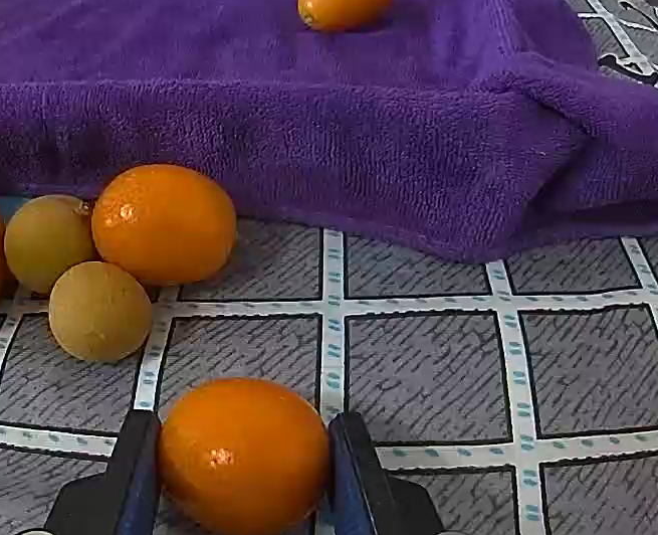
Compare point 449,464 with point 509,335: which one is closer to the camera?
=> Comparing how far point 449,464 and point 509,335 are from the camera, the nearer is point 449,464.
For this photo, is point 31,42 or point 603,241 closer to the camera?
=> Weighing point 31,42 against point 603,241 for camera distance, the nearer is point 603,241.
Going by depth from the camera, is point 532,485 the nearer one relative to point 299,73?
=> Yes
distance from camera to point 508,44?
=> The depth of point 508,44 is 17.2 cm.
